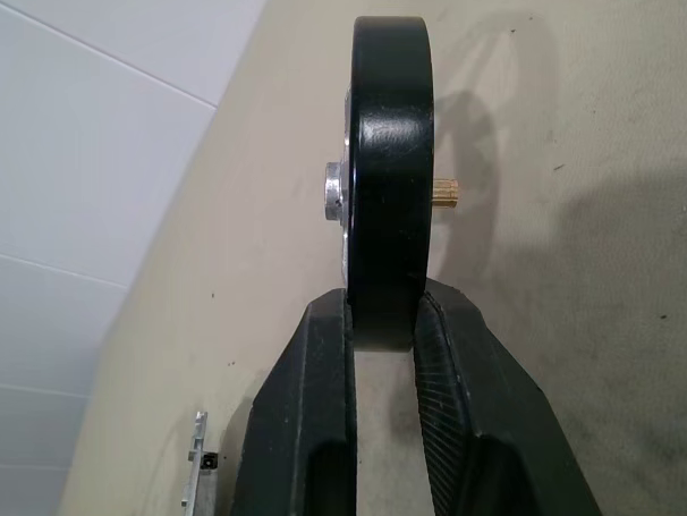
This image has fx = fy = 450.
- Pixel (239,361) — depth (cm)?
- About 24.4 cm from the camera.
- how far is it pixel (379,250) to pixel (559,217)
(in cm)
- It comes to 4.9 cm.
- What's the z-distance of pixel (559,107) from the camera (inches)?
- Pixel (559,107) sits about 4.4 in away.
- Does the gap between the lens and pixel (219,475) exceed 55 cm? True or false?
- False
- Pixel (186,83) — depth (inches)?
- Close to 21.1 in.
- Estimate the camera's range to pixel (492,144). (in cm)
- 12.6 cm, roughly.
